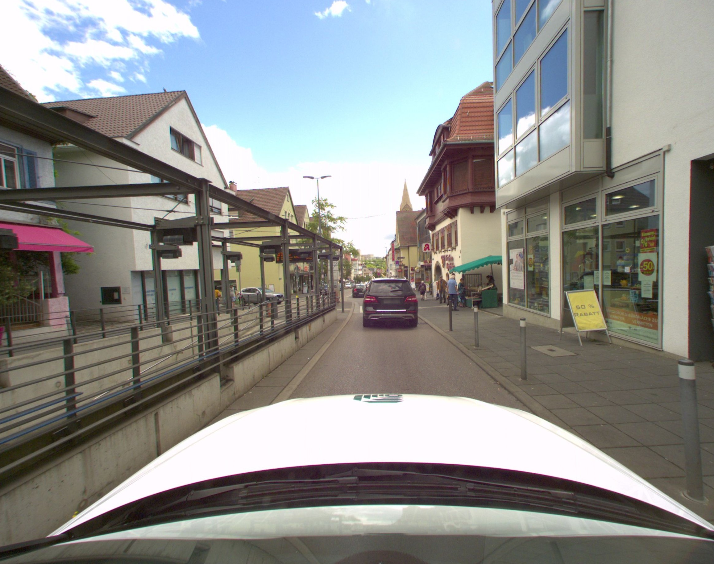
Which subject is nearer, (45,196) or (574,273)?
(45,196)

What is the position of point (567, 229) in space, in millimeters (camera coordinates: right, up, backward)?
(5329, 1299, -7224)

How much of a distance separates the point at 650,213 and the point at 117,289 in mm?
19517

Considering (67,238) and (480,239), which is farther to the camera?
(480,239)

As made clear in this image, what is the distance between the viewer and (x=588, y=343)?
6.05 meters

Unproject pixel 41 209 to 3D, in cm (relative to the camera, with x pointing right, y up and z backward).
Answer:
(-471, 107, -478)

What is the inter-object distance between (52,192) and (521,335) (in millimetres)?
8975

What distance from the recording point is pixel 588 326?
19.9 feet

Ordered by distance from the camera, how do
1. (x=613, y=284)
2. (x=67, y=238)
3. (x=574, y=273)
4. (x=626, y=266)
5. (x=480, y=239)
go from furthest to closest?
(x=574, y=273) > (x=480, y=239) > (x=67, y=238) > (x=613, y=284) > (x=626, y=266)

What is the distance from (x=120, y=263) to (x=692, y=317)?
64.6 ft

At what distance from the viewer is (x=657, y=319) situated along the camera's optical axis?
4.85 m

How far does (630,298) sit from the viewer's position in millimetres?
6172

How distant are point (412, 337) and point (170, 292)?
15506 mm

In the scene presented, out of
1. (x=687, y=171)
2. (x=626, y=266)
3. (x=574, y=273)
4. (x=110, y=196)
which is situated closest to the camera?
(x=110, y=196)

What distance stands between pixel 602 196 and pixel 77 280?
68.8ft

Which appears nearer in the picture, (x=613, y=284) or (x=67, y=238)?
(x=613, y=284)

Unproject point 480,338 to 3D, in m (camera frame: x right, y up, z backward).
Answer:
(3.16, -1.42, -7.44)

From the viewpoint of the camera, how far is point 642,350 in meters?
5.14

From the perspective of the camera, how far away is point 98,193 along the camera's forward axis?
12.6 ft

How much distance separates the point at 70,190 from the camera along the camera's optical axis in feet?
12.7

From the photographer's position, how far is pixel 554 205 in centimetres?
771

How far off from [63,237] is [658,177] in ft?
55.0

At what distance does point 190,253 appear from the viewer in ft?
62.2
